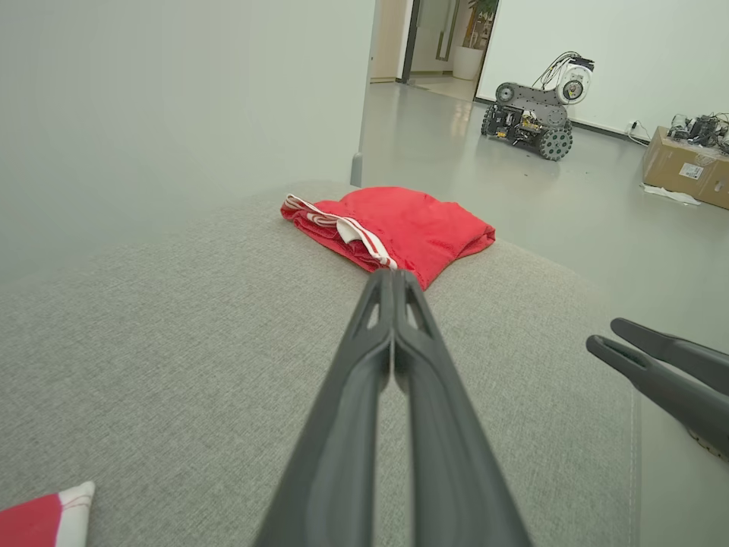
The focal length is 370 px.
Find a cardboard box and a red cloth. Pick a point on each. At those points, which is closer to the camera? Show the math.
Cardboard box: pixel (686, 168), depth ≈ 190.5 cm
Red cloth: pixel (389, 226), depth ≈ 38.4 cm
Comparison: 38.4 < 190.5
Closer to the camera: red cloth
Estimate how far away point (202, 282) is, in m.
0.310
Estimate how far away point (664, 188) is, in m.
1.992
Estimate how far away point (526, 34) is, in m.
2.948
